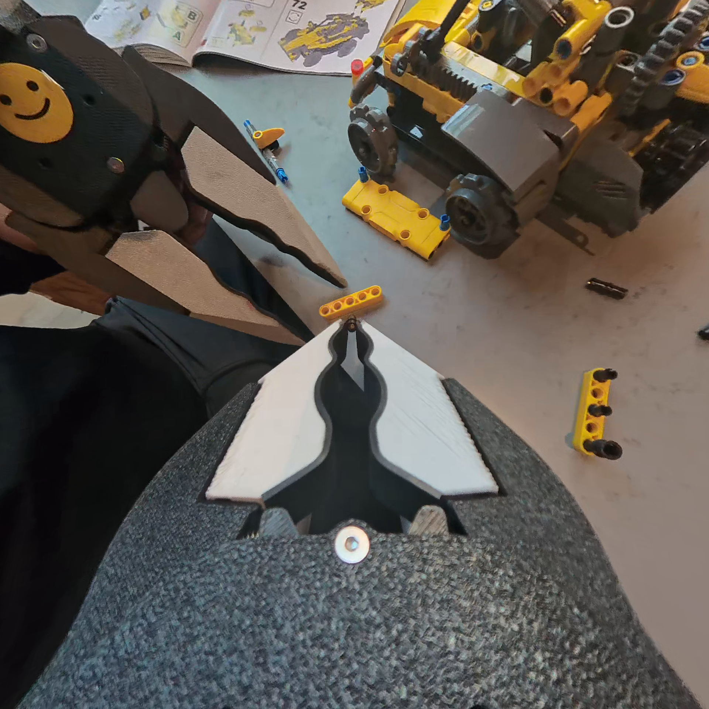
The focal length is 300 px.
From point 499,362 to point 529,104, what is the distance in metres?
0.11

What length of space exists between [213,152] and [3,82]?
0.07 meters

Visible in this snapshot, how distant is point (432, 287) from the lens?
0.17 meters

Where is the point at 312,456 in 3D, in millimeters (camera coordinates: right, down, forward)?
(-10, 24, 72)

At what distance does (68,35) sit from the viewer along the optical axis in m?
0.11

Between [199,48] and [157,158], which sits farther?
[199,48]

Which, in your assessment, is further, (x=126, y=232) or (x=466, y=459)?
(x=126, y=232)

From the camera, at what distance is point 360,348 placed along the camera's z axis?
13.3 cm

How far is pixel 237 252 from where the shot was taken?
0.729 feet

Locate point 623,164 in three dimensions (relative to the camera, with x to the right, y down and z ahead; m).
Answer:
(0.107, -0.076, 0.119)

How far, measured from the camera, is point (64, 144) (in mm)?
118

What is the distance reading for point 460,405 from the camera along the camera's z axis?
8.7 cm

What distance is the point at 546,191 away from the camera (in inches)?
4.98

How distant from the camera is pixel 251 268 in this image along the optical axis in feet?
0.72

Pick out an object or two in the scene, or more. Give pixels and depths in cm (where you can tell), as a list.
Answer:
- open instruction booklet (249, 34): 25.0 cm
- flat yellow panel (395, 218): 18.2 cm
- grey table (499, 345): 15.9 cm
- tiny black pin (351, 325)

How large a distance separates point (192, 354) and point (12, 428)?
0.524 feet

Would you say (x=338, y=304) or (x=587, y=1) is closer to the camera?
(x=587, y=1)

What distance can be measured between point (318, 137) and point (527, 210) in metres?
0.17
